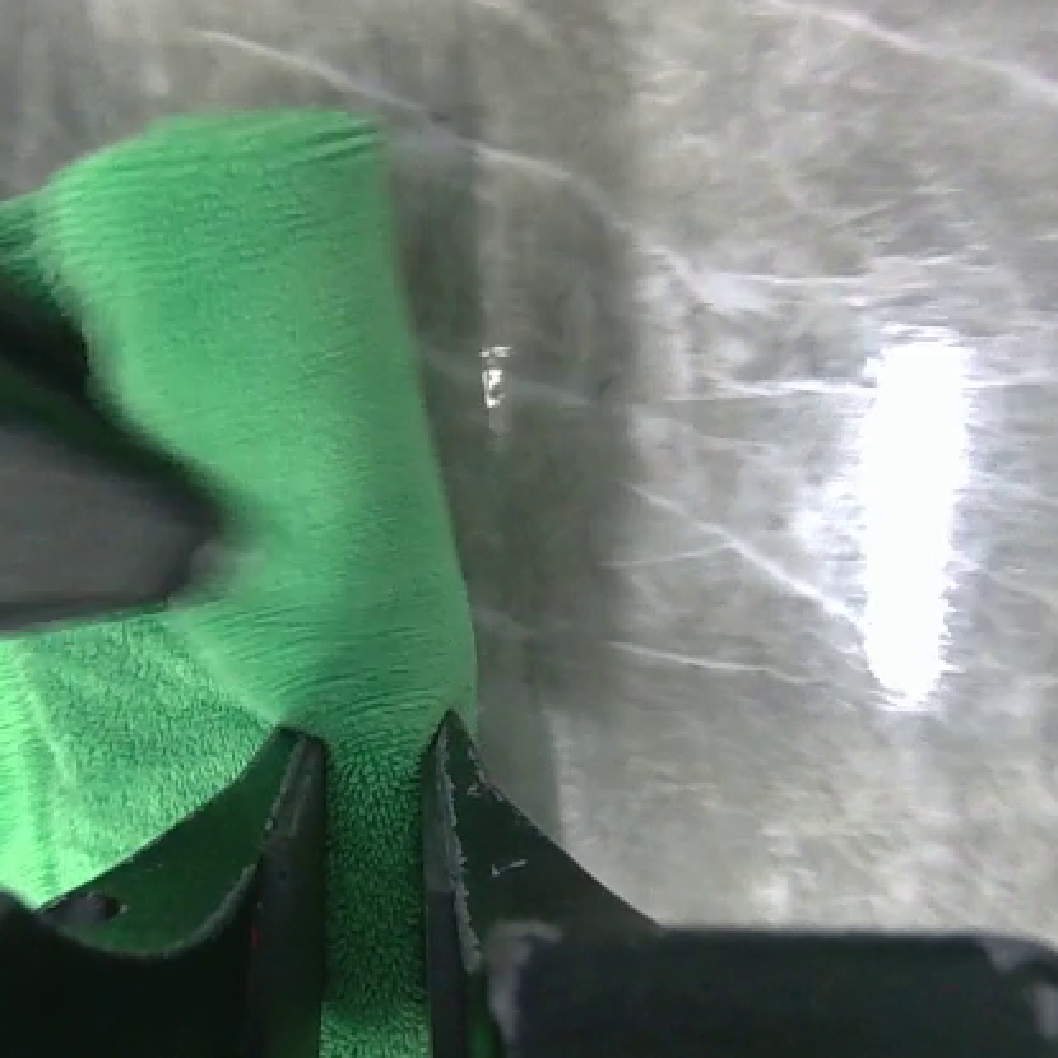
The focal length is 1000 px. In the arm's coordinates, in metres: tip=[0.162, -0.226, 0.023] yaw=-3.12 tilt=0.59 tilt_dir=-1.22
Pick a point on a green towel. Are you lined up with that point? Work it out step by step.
Green towel: at (294, 383)
Spot straight below the gripper: (409, 686)
Gap right in the picture ≈ -0.008 m
Gap up in the picture ≈ 0.052 m
Picture right, in the arm's axes = (cos(yaw), sin(yaw)) = (cos(-3.12), sin(-3.12)) = (-1.000, -0.022)
Picture up, in the arm's axes = (-sin(yaw), cos(yaw)) = (0.022, -1.000)
Move = gap right * picture right + gap up * picture up = -0.008 * (-1.000, -0.022) + 0.052 * (0.022, -1.000) = (0.009, -0.052) m
Target = tip + move = (0.162, -0.226) + (0.009, -0.052) = (0.171, -0.278) m
Length of the move = sqrt(0.009^2 + (-0.052)^2) = 0.053 m
Lined up (within 0.02 m)? 0.053 >= 0.02, so no
